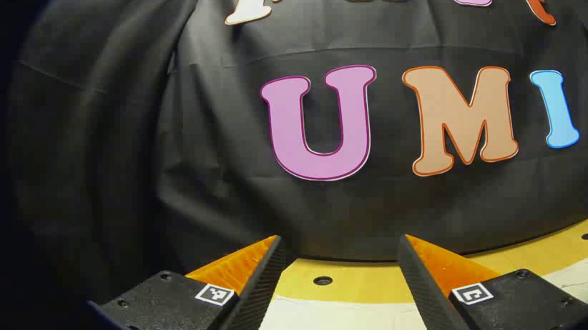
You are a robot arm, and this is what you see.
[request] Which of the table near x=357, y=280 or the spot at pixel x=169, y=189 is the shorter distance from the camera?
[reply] table near x=357, y=280
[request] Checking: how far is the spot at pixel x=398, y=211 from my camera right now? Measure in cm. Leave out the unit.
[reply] 53.5
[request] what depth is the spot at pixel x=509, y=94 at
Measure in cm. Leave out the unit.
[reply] 40.1
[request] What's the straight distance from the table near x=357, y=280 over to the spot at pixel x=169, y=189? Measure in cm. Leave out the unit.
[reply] 65.9
